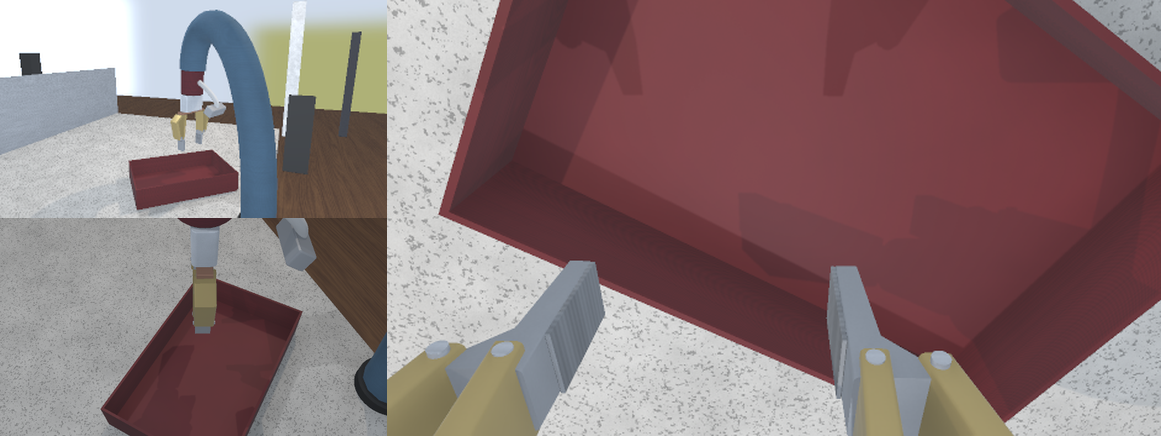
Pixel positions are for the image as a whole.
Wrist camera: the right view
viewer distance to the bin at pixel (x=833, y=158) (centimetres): 23.0
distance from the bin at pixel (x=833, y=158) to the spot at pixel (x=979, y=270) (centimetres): 10.8
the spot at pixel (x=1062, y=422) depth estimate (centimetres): 33.1
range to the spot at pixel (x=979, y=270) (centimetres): 26.3
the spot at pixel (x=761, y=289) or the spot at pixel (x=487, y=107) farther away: spot at pixel (x=761, y=289)
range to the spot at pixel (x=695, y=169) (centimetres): 23.3
